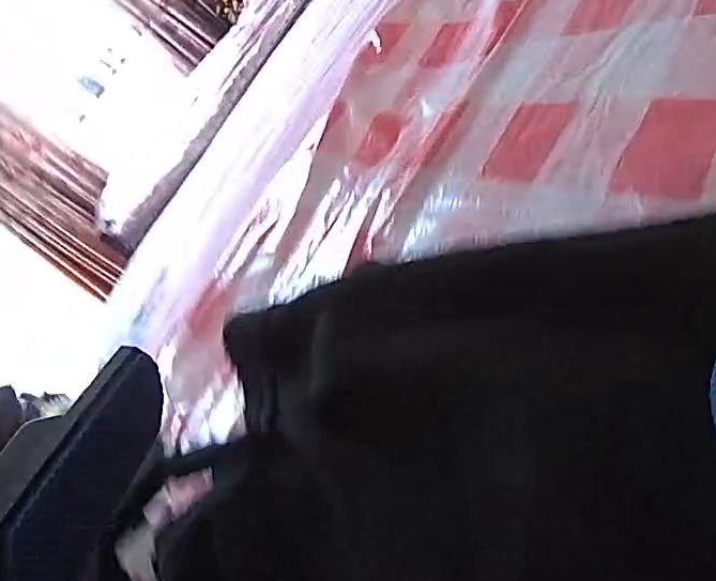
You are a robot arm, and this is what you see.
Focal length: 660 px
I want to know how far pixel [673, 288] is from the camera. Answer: ~18.0 cm
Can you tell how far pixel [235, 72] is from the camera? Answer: ~270.0 cm
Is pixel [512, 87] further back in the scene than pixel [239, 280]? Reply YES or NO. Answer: NO
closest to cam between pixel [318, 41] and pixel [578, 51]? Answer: pixel [578, 51]
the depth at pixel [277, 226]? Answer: ~65.8 cm
